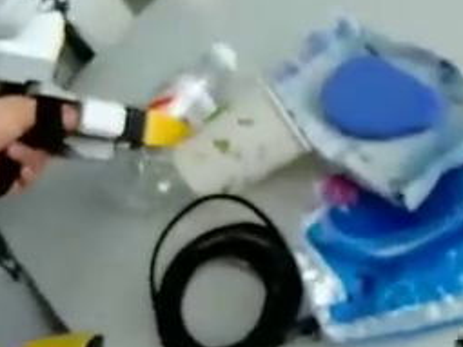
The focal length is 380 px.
How far are the bottle near 147,182 and the paper cup near 247,142 from each other? Roughly is fine. Don't use digits.
six inches
checking depth order, the paper cup near 247,142 or the bottle near 147,182 nearer the camera?
the paper cup
I'm about to grab the paper cup near 247,142. How wide is it? Roughly is fine. Don't use digits.
two inches
Actual length of the paper cup near 247,142, please. Roughly is fine. Don't use digits.
three inches
